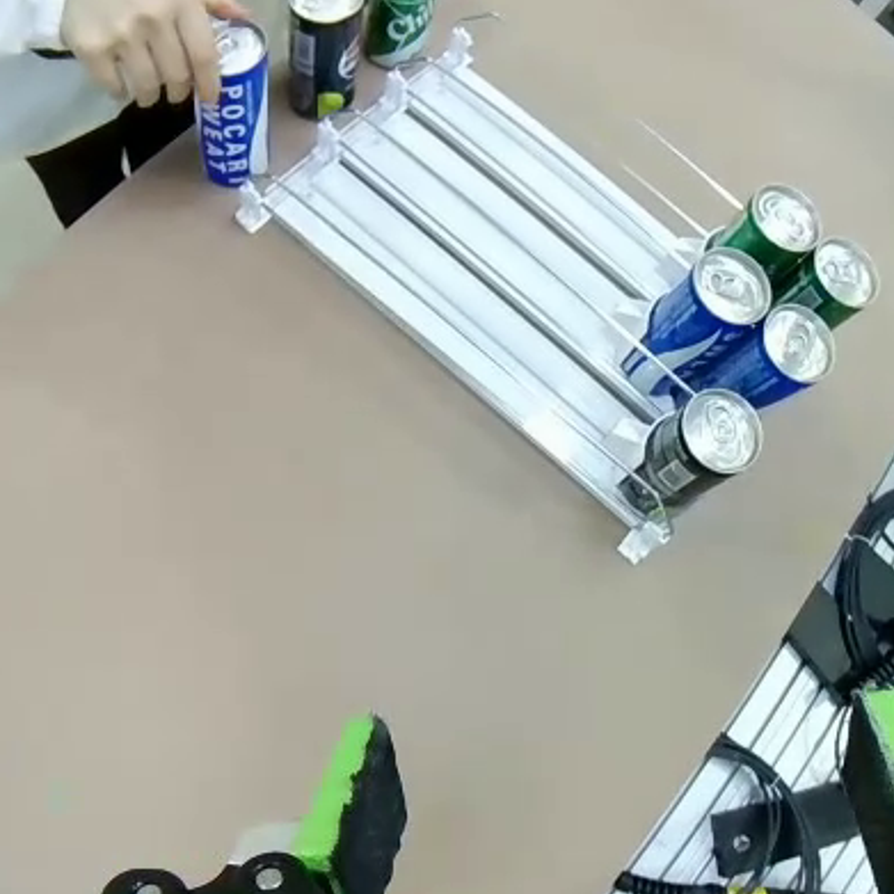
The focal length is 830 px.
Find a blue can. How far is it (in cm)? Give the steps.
Location: (714, 307)
Endpoints: (668, 295), (726, 354)
Span in the image = √((726 − 668)² + (354 − 295)²) = 83 px
True span ≈ 5.2 cm
Depth = focal length × true span / span in the image = 830 × 5.2 / 83 = 52.0 cm
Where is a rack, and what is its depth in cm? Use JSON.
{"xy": [440, 200], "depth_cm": 58.9}
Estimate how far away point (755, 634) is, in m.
0.589
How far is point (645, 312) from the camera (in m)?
0.612
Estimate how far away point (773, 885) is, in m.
0.686
